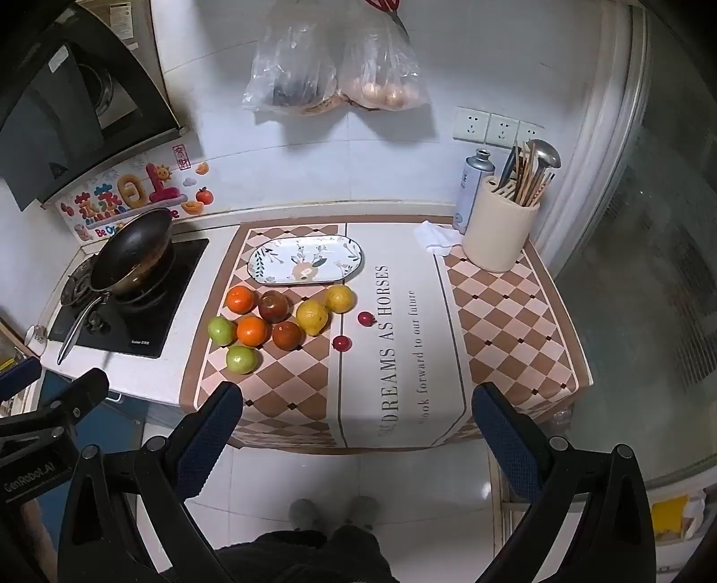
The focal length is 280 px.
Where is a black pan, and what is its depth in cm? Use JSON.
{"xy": [128, 258], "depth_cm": 61.9}
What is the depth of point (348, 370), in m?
0.499
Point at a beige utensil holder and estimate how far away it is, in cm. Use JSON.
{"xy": [498, 227], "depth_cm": 54.0}
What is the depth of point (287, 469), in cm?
102.2
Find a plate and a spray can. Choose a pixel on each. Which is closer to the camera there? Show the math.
Plate: at (327, 258), depth ≈ 66.2 cm
Spray can: at (479, 167), depth ≈ 56.3 cm
Depths: 56.3 < 66.2
Closer to the camera: spray can
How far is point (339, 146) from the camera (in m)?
0.613
